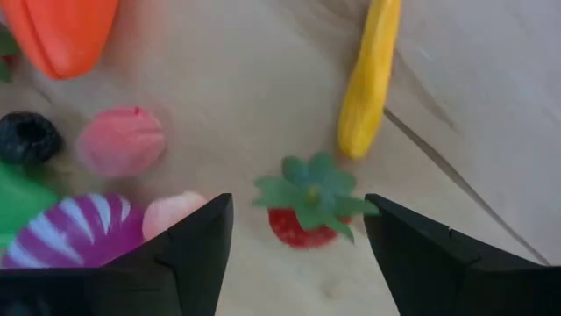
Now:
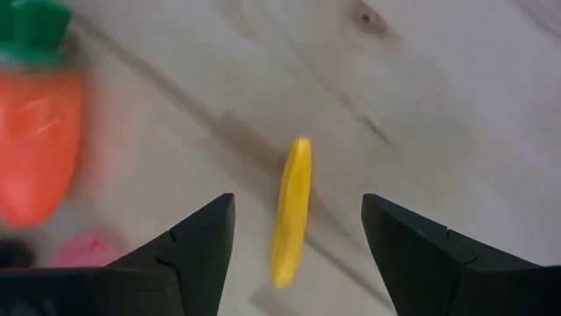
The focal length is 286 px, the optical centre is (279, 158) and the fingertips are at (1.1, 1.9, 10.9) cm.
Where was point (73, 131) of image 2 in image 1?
out of view
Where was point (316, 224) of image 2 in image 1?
[398, 92]
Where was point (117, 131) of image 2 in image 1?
out of view
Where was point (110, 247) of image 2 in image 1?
[153, 120]
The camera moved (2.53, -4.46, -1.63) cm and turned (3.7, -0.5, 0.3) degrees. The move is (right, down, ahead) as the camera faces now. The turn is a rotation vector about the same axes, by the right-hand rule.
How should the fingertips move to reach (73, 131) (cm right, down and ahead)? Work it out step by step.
Same point in image 1: out of view, so can't triangulate
Estimated depth ≈ 10.8 cm
Right of the camera = (x - centre x) × depth / focal length = (73 - 279) × 10.8 / 286 = -7.8 cm
Down from the camera = (y - centre y) × depth / focal length = (131 - 158) × 10.8 / 286 = -1.0 cm
From the fingertips = (right, down, depth) - fingertips = (-7.8, -1.0, 10.8) - (1.1, 1.9, 10.9) = (-8.9, -2.9, -0.1) cm
Between the fingers? no
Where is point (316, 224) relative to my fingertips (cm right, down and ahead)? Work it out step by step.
Same point in image 1: (398, 92)
Lens distortion: small
With the camera's turn undone = (398, 92) rotated by (-3.7, 0.5, -0.3) degrees = (399, 110)
Parallax in y = 110 - 224 = -114 px
Pixels from centre = 110 - 158 = -48 px
Depth = (focal length × move down - pixels from centre × move ahead) / parallax = (286 × (-4.46) - (-48) × (-1.63)) / (-114) = (-1275.56 - 78.24) / (-114) = -1353.8 / (-114) = 11.9 cm
Right of the camera = (x - centre x) × depth / focal length = (316 - 279) × 11.9 / 286 = 1.5 cm
Down from the camera = (y - centre y) × depth / focal length = (224 - 158) × 11.9 / 286 = 2.7 cm
From the fingertips = (right, down, depth) - fingertips = (1.5, 2.7, 11.9) - (1.1, 1.9, 10.9) = (0.4, 0.8, 1.0) cm
Between the fingers? maybe
